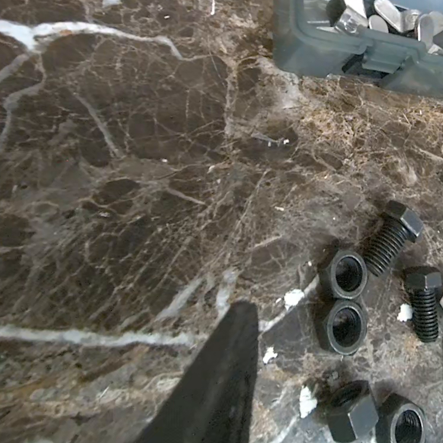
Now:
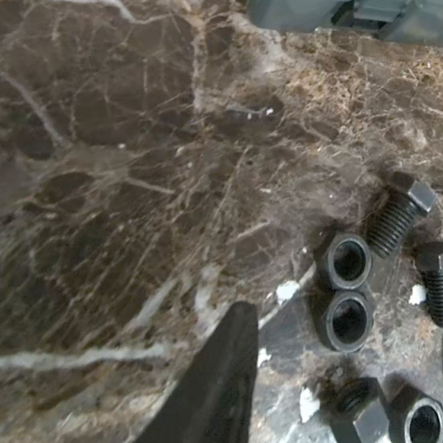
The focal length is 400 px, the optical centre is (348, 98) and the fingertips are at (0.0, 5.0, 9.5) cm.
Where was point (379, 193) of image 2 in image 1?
[375, 219]
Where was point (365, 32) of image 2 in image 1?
[368, 81]
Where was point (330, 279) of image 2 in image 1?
[332, 289]
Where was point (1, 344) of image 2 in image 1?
[56, 320]
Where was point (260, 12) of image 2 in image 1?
[284, 58]
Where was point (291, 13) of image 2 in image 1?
[311, 61]
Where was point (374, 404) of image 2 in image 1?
[366, 400]
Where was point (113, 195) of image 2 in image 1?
[155, 201]
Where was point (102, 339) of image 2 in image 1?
[138, 324]
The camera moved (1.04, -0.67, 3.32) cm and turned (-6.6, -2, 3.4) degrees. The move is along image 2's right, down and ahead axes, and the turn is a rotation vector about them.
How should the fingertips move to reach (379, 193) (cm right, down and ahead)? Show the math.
Same point in image 1: (375, 219)
Lens distortion: small
With the camera's turn undone = (375, 219) rotated by (6.6, 2, -3.4) degrees = (394, 168)
Disparity in y = 168 - 193 = -25 px
Pixels from centre = 168 - 98 = 70 px
Depth = (focal length · move down - pixels from centre · move ahead) / disparity = (400 · (-0.67) - 70 · 3.32) / (-25) = (-268 - 232.4) / (-25) = -500.4 / (-25) = 20.0 cm
Right of the camera ≈ 1.6 cm
Down from the camera ≈ 4.5 cm
From the fingertips = (right, down, depth) - fingertips = (1.6, 4.5, 20.0) - (0.0, 5.0, 9.5) = (1.6, -0.5, 10.5) cm
Between the fingers? no
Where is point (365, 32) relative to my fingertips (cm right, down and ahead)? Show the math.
Same point in image 1: (368, 81)
Lens distortion: small
With the camera's turn undone = (368, 81) rotated by (6.6, 2, -3.4) degrees = (380, 33)
Disparity in x = 380 - 365 = 15 px
Pixels from centre = 380 - 348 = 32 px
Depth = (focal length · move right - pixels from centre · move ahead) / disparity = (400 · 1.04 - 32 · 3.32) / 15 = (416 - 106.24) / 15 = 309.76 / 15 = 20.7 cm
Right of the camera ≈ 0.9 cm
Down from the camera ≈ -3.2 cm
From the fingertips = (right, down, depth) - fingertips = (0.9, -3.2, 20.7) - (0.0, 5.0, 9.5) = (0.9, -8.2, 11.2) cm
Between the fingers? no
